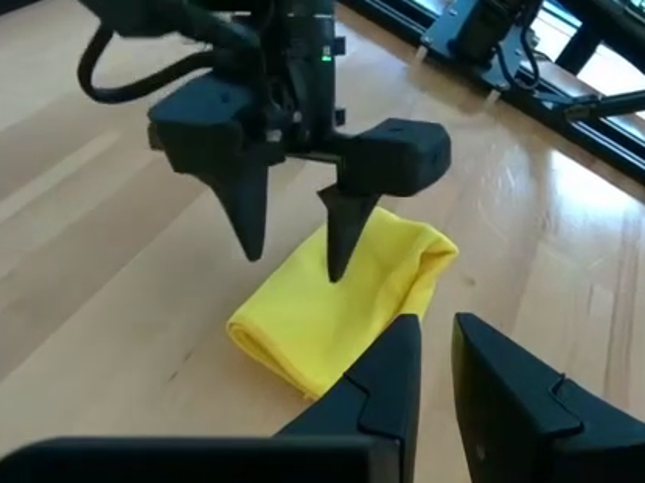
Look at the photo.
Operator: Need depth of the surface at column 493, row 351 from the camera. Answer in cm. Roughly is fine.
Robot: Approx. 8 cm.
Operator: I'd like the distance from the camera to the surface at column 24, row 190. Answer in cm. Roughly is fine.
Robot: Approx. 38 cm.
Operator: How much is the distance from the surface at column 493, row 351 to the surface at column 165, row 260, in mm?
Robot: Approx. 325 mm.
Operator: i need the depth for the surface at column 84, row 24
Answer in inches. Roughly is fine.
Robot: Approx. 20 in.
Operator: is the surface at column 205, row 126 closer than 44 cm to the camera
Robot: Yes.
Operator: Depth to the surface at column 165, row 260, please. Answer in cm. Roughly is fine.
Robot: Approx. 38 cm.
